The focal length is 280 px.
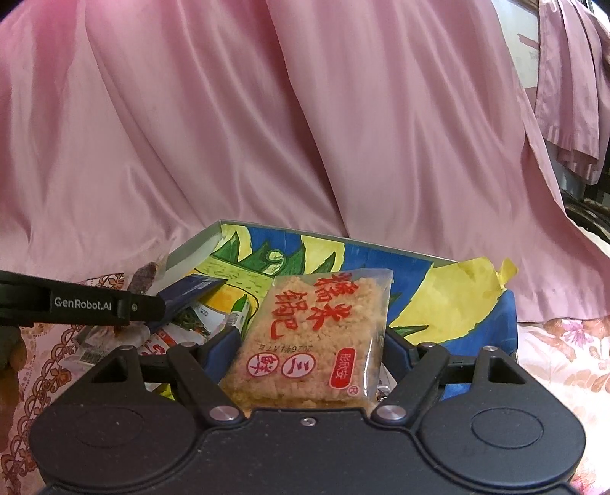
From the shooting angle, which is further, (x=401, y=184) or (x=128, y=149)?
(x=128, y=149)

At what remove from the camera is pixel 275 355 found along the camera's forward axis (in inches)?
4.58

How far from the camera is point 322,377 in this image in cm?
10.6

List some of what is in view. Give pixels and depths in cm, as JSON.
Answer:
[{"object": "rice cracker packet", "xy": [313, 335], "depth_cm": 12.3}]

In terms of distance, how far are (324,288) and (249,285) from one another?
0.181m

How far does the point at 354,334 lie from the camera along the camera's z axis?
12.0cm

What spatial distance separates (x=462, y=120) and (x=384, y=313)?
32.4 centimetres

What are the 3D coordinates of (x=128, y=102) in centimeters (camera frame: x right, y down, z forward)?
(-25.5, -22.6, 29.7)

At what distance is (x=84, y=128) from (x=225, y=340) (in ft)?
1.663

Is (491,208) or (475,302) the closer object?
(475,302)

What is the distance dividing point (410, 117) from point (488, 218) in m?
0.170

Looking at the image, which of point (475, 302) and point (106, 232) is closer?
point (475, 302)

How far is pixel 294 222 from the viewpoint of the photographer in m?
0.415

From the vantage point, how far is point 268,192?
1.338ft

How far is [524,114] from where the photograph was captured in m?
0.281

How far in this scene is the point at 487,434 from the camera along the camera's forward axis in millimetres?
43

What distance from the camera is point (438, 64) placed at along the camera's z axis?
0.935ft

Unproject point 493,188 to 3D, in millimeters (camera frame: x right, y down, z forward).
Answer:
(254, -102, 321)
